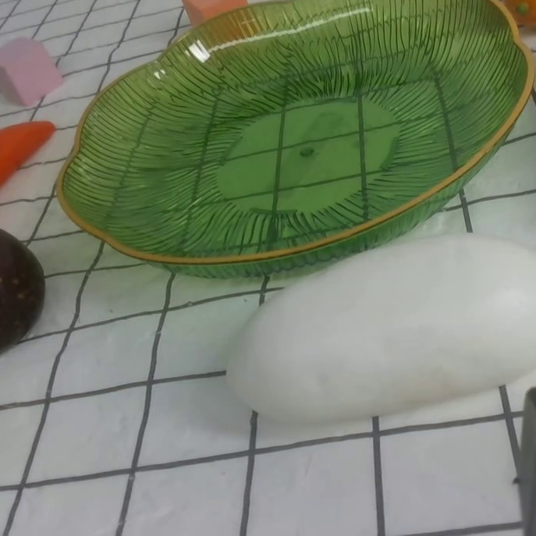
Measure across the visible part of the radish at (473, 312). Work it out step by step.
True size ~ 5.4 cm
Edge pixels: (455, 234), (492, 387)
Size in pixels = sqrt((492 - 455)**2 + (387 - 234)**2) = 157 px
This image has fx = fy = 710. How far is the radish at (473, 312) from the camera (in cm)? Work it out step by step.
Distance from the camera = focal length * true size / size in pixels = 710 * 5.4 / 157 = 24.4 cm
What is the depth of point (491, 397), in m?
0.255
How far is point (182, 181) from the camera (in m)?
0.404
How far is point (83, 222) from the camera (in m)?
0.330
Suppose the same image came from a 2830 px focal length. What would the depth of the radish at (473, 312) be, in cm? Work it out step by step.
Distance from the camera = focal length * true size / size in pixels = 2830 * 5.4 / 157 = 97.3 cm
